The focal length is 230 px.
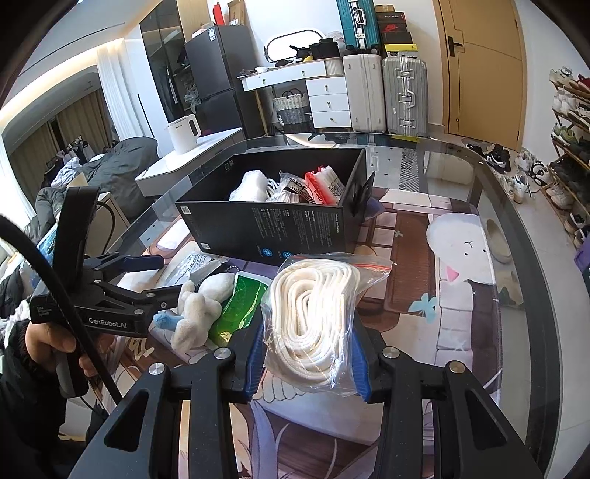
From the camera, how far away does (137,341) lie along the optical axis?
175 millimetres

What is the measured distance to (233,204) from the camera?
6.96 inches

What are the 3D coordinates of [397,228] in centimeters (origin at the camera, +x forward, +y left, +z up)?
(23.0, -9.9, 2.8)

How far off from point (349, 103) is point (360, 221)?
1806mm

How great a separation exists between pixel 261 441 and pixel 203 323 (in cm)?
9.1

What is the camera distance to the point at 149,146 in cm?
142.2

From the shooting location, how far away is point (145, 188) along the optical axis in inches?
43.67

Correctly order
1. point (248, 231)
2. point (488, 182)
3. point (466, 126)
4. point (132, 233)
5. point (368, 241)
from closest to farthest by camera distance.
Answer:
point (248, 231), point (368, 241), point (488, 182), point (132, 233), point (466, 126)

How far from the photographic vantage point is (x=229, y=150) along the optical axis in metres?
0.602

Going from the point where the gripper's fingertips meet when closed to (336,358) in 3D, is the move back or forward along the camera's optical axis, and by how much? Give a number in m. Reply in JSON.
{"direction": "back", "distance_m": 0.034}

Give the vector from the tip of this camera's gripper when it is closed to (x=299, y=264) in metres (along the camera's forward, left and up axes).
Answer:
(0.007, 0.005, 0.031)

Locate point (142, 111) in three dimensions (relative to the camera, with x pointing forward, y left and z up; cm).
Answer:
(213.1, 239.5, 210.2)

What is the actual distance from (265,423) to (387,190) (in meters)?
0.295

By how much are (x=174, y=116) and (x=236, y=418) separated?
3220 millimetres

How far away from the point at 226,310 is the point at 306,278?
0.080 metres

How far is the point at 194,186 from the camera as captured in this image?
22.6 cm

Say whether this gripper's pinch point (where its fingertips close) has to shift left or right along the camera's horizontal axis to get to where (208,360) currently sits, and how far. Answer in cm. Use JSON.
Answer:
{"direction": "left", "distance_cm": 3.7}

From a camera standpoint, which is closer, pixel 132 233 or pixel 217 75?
pixel 132 233

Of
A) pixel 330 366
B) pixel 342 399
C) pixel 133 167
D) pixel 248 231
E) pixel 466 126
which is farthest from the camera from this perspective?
pixel 466 126

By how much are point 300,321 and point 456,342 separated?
123mm

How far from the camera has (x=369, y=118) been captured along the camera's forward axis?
155.1 centimetres

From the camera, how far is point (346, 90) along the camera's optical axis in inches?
57.23

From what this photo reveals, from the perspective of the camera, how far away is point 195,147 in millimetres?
1160

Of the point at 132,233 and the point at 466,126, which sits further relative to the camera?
the point at 466,126

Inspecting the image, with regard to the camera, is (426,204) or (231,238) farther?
(426,204)

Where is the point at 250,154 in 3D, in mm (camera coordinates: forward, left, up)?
(265, 72, 130)

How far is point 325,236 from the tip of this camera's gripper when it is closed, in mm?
65
